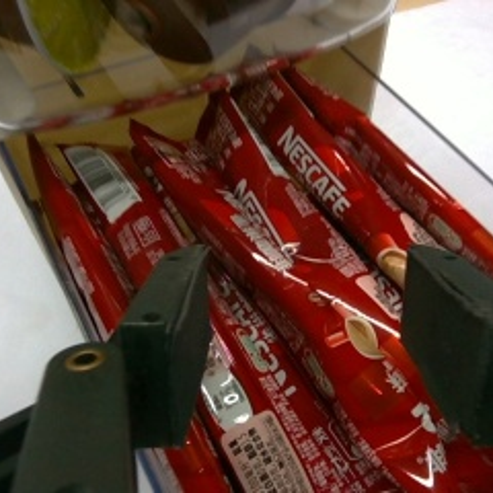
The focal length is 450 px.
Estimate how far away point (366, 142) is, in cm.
15.5
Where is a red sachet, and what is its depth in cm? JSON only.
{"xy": [407, 183], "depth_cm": 14.4}
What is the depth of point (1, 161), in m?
0.11
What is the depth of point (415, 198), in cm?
14.3
